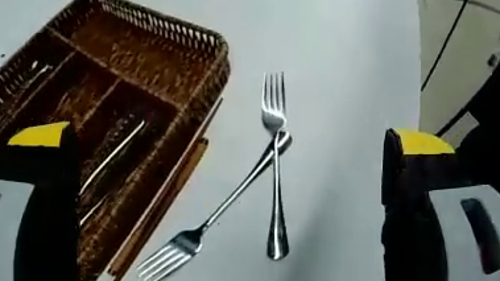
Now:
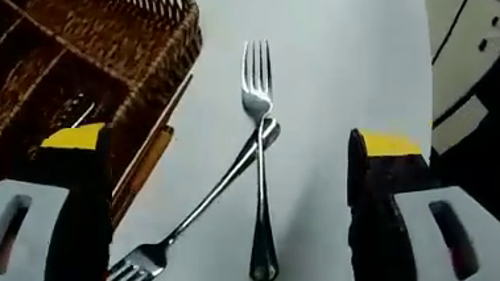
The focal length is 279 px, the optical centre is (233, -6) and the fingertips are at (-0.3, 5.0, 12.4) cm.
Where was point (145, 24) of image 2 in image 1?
[182, 56]
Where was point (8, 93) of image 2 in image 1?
[62, 113]
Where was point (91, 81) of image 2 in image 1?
[141, 104]
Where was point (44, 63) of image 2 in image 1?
[98, 90]
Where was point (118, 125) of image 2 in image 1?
[170, 138]
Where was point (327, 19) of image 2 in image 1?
[334, 51]
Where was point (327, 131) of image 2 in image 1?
[340, 141]
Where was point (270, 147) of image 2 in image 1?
[284, 154]
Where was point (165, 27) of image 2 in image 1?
[199, 59]
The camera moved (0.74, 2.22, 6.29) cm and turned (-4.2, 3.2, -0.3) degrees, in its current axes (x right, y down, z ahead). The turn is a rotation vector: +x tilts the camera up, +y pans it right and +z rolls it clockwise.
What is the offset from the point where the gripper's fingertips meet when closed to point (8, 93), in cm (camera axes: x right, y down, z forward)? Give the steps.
Match in image 1: (62, 113)
Lens distortion: too large to triangulate
Depth ≈ 20.1 cm
Right of the camera ≈ -22.8 cm
Down from the camera ≈ 9.9 cm
From the fingertips = (right, down, depth) - fingertips = (-22.8, 9.9, 20.1) - (-0.3, 5.0, 12.4) = (-22.5, 4.9, 7.7) cm
Between the fingers? no
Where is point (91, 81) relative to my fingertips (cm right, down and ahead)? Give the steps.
Match in image 1: (141, 104)
Lens distortion: too large to triangulate
Depth ≈ 21.5 cm
Right of the camera ≈ -12.5 cm
Down from the camera ≈ 7.6 cm
From the fingertips = (right, down, depth) - fingertips = (-12.5, 7.6, 21.5) - (-0.3, 5.0, 12.4) = (-12.2, 2.6, 9.1) cm
Between the fingers? no
